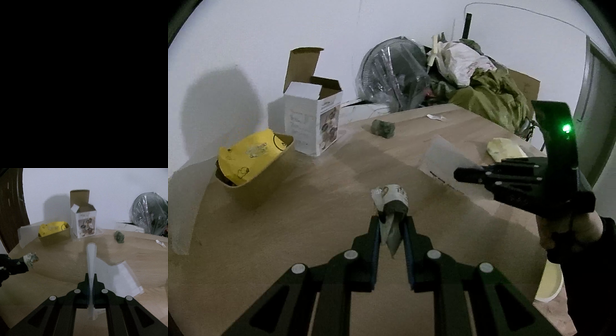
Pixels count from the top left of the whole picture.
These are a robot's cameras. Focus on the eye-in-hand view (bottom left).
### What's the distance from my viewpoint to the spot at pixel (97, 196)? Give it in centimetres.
around 48.7 centimetres

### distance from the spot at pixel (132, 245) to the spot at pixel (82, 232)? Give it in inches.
around 9.0 inches

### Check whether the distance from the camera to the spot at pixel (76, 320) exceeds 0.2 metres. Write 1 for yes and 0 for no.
0

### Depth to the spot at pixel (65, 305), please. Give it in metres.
around 0.058 metres

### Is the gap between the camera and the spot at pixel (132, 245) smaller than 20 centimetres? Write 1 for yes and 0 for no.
0

